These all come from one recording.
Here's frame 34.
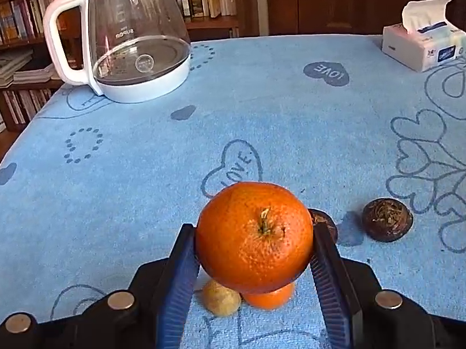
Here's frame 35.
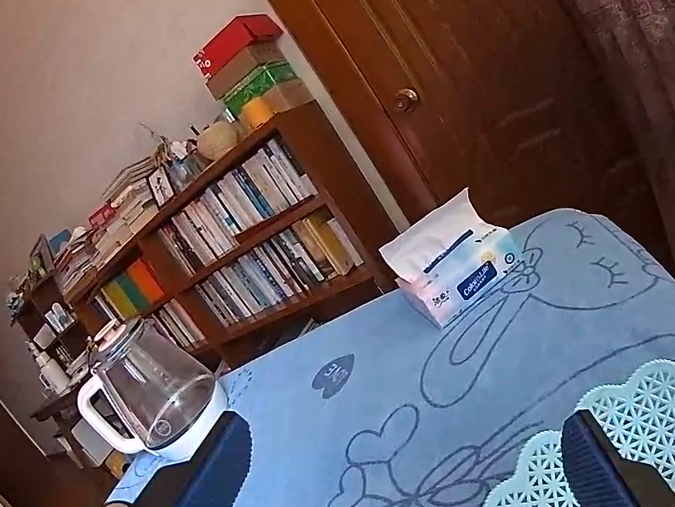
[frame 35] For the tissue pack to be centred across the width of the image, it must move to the left.
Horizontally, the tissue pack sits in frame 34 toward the right.
